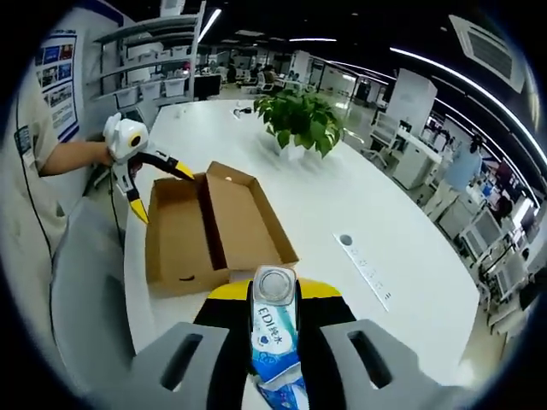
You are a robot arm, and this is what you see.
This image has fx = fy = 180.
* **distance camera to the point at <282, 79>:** 4.838 meters
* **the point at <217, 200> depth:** 0.414 meters
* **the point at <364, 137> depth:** 3.853 meters
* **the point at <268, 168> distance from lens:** 0.697 meters
